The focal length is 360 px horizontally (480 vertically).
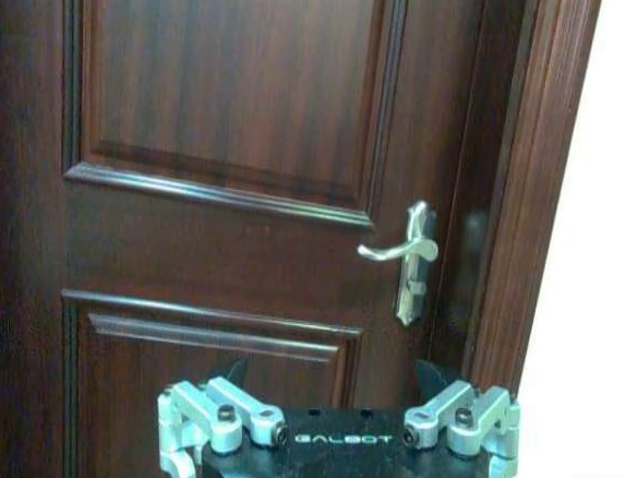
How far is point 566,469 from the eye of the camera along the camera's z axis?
0.514 metres

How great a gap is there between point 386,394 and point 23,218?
56.3cm

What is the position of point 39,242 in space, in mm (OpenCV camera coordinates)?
(-386, 4, 480)

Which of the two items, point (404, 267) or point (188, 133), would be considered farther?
point (404, 267)

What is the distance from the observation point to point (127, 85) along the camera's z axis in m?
0.469

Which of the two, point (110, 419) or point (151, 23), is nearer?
point (151, 23)

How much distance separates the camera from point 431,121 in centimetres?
51.6

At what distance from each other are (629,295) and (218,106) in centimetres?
60.1

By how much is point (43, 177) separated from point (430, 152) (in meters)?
0.540

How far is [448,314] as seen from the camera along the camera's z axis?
1.681 feet

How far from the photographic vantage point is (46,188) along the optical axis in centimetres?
47.2

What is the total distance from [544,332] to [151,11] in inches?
24.34

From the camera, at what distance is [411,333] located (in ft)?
1.822

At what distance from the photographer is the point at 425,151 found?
52.1 centimetres

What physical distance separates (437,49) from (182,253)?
1.391 feet

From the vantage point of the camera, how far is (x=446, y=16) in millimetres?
498

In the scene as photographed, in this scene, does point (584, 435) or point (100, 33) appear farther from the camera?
point (584, 435)

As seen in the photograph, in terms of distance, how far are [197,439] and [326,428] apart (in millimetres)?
59

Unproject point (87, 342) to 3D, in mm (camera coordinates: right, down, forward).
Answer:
(-339, 113, 507)

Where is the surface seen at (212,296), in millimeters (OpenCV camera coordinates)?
(-157, 63, 517)

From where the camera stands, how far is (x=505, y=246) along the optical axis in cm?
43.7
